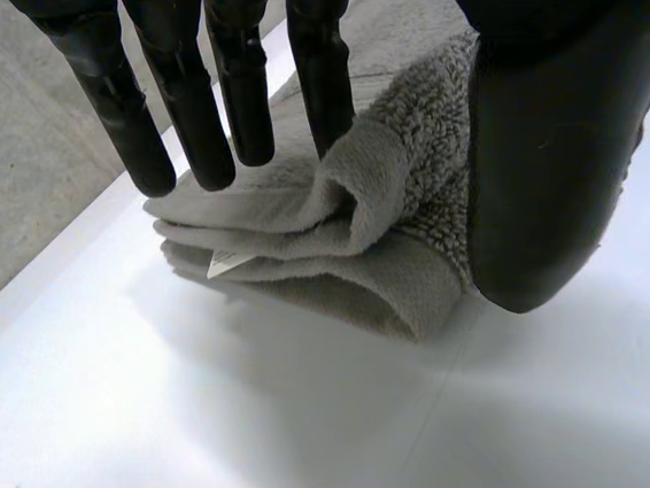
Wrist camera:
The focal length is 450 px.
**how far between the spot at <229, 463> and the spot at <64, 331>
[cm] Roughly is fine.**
22cm

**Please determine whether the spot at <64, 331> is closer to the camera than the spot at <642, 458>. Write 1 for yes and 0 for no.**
0

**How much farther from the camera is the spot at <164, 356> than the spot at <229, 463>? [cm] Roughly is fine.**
7cm

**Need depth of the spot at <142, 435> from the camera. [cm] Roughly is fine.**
27cm

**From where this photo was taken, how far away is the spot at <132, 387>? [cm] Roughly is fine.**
30cm

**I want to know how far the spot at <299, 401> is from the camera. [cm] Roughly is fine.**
25cm

